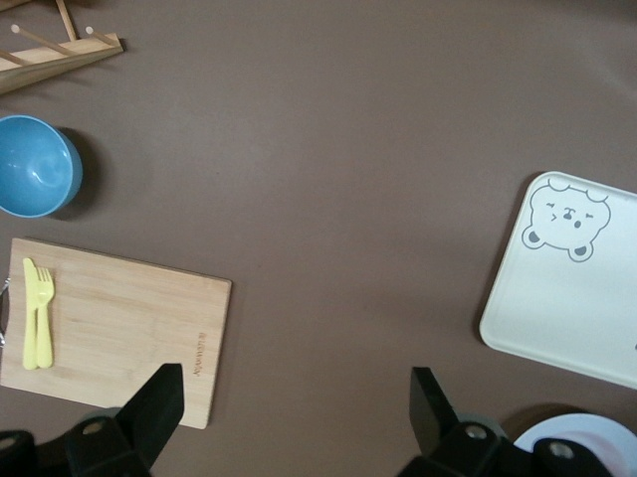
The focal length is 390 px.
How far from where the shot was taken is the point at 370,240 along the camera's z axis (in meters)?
0.56

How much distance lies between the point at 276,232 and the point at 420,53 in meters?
0.32

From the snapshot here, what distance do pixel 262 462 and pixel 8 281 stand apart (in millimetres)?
477

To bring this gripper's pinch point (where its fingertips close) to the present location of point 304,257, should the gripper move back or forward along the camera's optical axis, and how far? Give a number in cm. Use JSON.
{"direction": "forward", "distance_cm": 39.9}

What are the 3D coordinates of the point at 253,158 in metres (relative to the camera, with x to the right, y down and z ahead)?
(-0.097, -0.120, 0.548)

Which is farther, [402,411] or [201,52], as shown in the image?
[402,411]

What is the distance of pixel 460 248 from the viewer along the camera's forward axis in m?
0.56

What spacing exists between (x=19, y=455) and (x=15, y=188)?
22.89 inches

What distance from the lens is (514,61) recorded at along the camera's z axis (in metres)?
0.52

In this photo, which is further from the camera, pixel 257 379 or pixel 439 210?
pixel 257 379

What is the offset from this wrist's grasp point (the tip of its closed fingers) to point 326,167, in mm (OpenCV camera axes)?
(18, -169, 382)

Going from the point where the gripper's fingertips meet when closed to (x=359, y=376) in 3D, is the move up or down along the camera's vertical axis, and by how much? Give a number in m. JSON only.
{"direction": "down", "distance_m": 0.140}

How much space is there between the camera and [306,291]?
0.57 meters

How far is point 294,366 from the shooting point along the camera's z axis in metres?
0.58

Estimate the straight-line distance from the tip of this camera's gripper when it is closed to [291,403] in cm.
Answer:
46.8

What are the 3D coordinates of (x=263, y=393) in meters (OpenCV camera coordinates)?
(-0.090, 0.231, 0.592)

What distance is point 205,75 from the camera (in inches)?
21.08

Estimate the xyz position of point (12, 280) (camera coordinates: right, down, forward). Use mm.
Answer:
(-463, 57, 572)

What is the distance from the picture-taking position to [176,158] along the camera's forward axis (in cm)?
55.2

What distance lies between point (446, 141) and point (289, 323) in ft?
1.14

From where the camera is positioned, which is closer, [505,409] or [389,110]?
[389,110]

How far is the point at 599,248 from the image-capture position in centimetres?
54.6

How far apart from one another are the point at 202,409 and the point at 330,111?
48.4 centimetres

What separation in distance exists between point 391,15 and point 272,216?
319mm

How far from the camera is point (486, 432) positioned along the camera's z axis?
10.4cm
